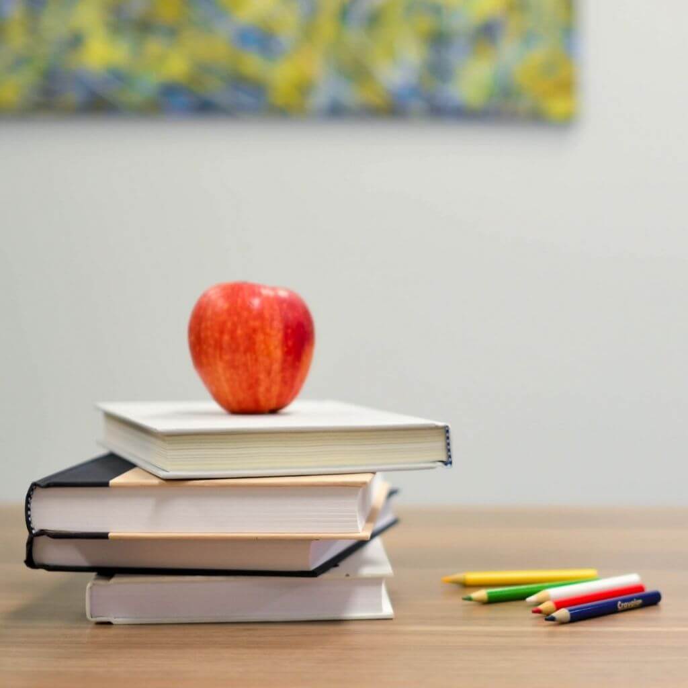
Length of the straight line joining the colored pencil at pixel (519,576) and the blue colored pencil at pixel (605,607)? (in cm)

6.9 centimeters

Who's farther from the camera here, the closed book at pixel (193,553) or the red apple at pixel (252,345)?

the red apple

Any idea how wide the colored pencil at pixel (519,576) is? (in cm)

0.8 centimeters

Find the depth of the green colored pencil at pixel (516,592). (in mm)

758 millimeters

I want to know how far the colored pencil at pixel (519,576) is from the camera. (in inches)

30.8 inches

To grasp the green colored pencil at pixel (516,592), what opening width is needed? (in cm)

0.7 centimeters

